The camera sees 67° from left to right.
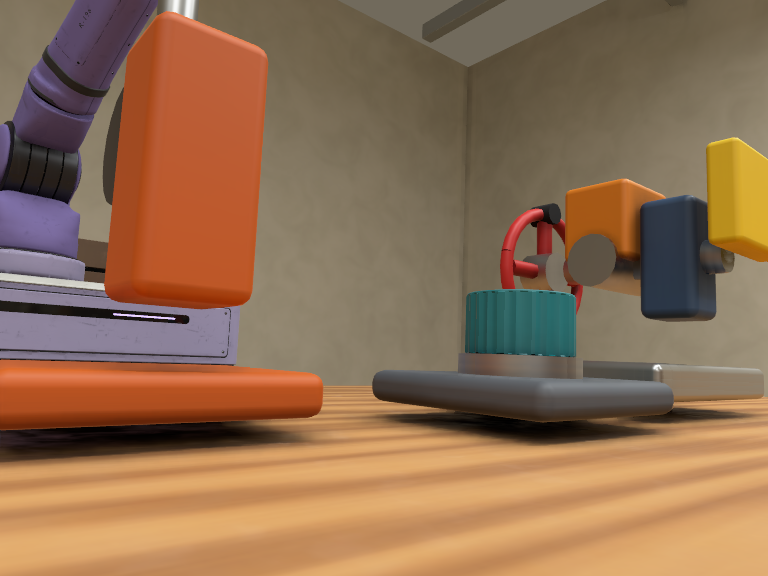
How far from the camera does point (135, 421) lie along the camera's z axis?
0.26 m

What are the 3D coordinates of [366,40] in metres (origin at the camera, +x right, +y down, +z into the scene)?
(-0.183, -2.585, 6.008)

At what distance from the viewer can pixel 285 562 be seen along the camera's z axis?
131 millimetres

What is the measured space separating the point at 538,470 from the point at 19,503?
0.650 ft

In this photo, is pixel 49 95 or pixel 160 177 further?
pixel 49 95

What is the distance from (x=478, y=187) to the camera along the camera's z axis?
21.868 ft

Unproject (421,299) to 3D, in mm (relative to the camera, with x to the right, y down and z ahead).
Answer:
(408, 125, 6264)

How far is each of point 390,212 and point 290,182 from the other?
121.2 centimetres

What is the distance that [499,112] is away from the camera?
21.458ft

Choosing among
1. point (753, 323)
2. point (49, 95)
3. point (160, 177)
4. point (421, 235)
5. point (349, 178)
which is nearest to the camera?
point (160, 177)

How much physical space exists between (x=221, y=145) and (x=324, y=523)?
0.638ft

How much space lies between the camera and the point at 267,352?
5.04m

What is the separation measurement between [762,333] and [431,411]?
4682mm

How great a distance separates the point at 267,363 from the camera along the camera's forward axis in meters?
5.04

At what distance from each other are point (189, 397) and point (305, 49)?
577.5 cm

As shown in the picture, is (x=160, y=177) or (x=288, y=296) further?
(x=288, y=296)

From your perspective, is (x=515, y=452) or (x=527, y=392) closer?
(x=515, y=452)

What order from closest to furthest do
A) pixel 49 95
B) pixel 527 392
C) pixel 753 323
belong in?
pixel 527 392
pixel 49 95
pixel 753 323

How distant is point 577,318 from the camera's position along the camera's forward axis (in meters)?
5.49

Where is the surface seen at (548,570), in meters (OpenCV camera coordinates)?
(0.038, 0.065, 0.133)

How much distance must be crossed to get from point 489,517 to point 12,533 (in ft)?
0.42

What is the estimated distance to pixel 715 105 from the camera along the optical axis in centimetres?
472.5

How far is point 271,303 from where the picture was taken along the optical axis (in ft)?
16.73
